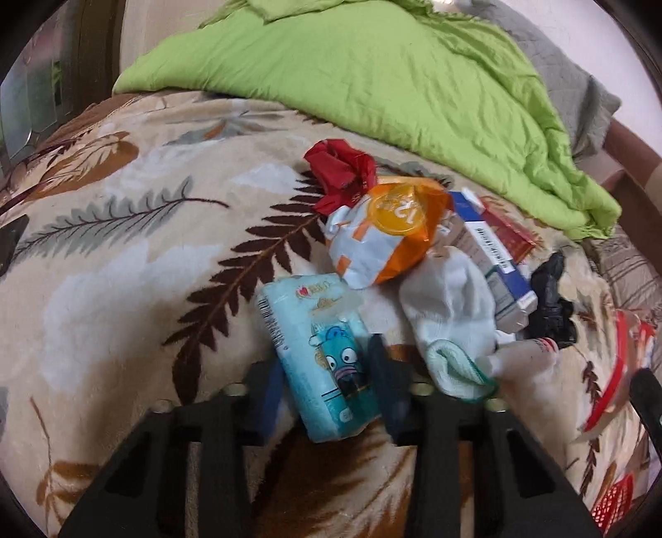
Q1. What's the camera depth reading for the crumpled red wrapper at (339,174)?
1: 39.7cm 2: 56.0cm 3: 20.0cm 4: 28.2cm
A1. 3

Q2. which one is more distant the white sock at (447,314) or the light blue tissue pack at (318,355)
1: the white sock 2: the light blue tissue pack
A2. 1

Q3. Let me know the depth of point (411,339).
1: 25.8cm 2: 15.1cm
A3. 2

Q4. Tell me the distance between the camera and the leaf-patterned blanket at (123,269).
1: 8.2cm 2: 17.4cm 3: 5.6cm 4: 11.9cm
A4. 4

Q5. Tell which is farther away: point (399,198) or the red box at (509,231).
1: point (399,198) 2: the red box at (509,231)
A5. 2

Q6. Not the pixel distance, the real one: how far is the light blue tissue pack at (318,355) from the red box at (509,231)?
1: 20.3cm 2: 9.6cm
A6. 1

